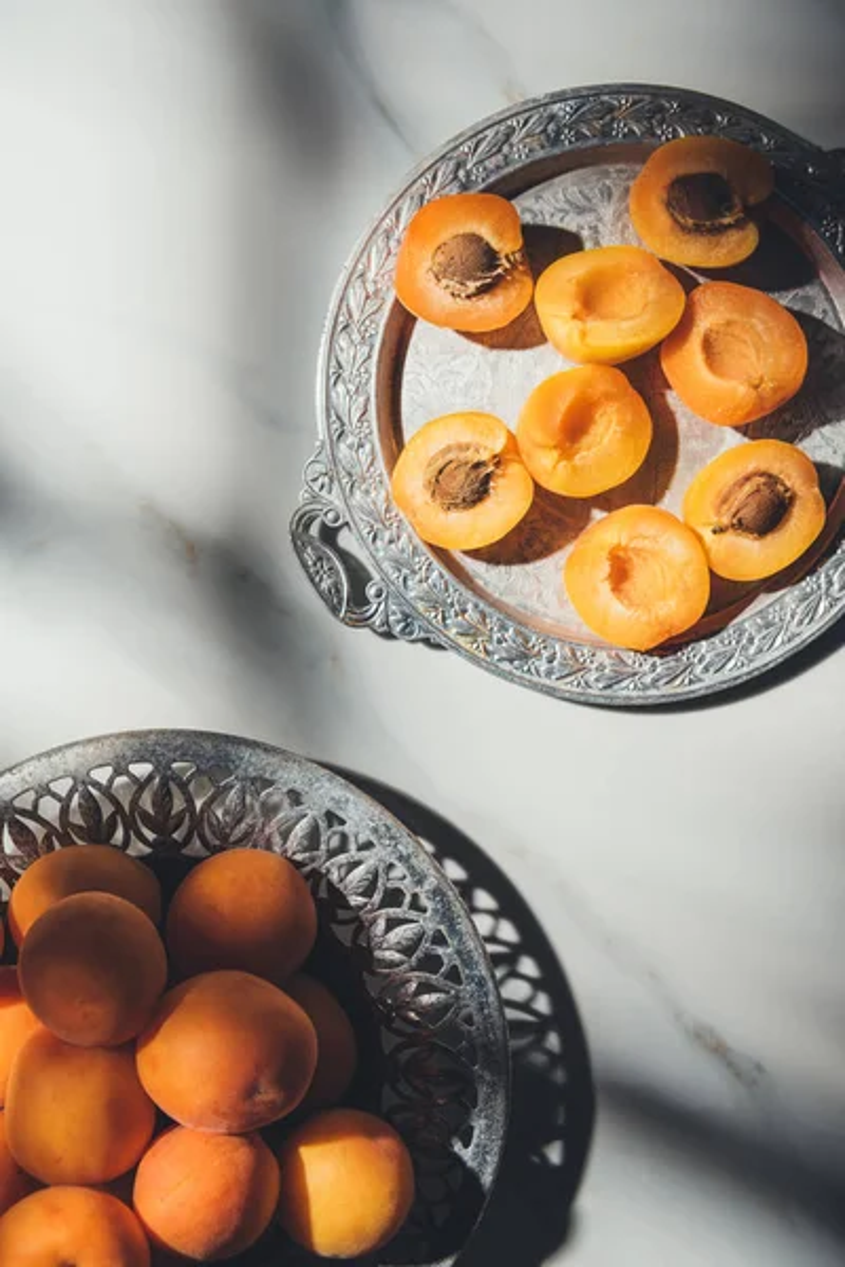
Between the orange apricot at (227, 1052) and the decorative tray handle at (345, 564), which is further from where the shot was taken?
decorative tray handle
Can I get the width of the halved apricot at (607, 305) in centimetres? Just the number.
4.7
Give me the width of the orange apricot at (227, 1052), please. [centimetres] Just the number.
4.9
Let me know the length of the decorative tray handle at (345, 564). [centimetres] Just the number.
6.7
